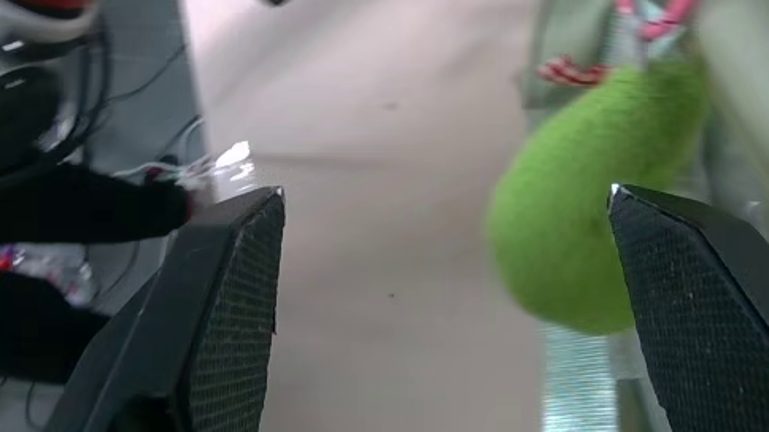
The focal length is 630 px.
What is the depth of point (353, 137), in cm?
33.0
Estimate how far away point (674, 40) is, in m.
0.119
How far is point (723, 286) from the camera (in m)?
0.068
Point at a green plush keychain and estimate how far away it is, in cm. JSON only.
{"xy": [633, 131], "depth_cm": 11.8}
